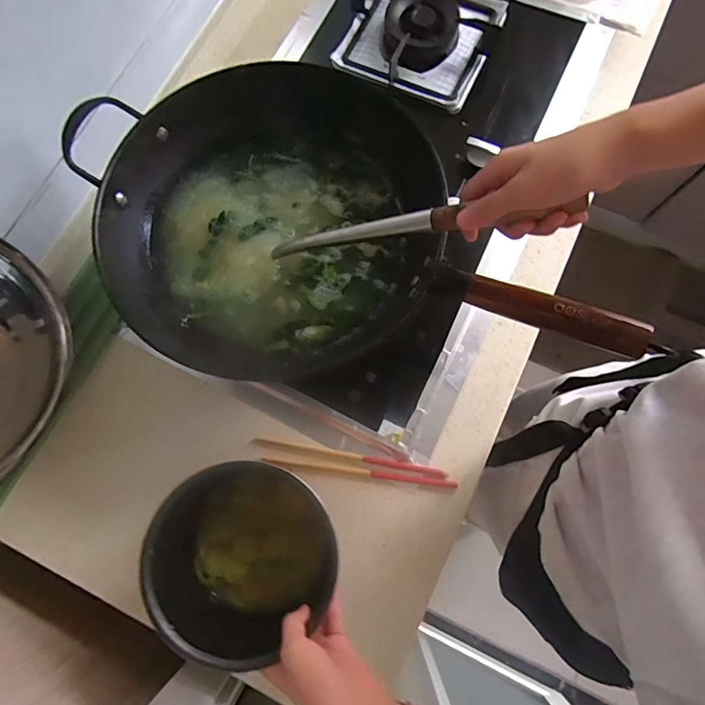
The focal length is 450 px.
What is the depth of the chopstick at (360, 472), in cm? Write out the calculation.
Edges: (263, 459), (458, 486)
Physical span ~ 23.9 cm
Span in pixels = sqrt((458 - 263)**2 + (486 - 459)**2) = 197 px
Distance from the camera = focal length * physical span / span in pixels = 450 * 23.9 / 197 = 54.6 cm
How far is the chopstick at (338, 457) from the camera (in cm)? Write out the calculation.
Edges: (253, 441), (447, 474)
Physical span ~ 24.3 cm
Span in pixels = sqrt((447 - 253)**2 + (474 - 441)**2) = 197 px
Distance from the camera = focal length * physical span / span in pixels = 450 * 24.3 / 197 = 55.5 cm
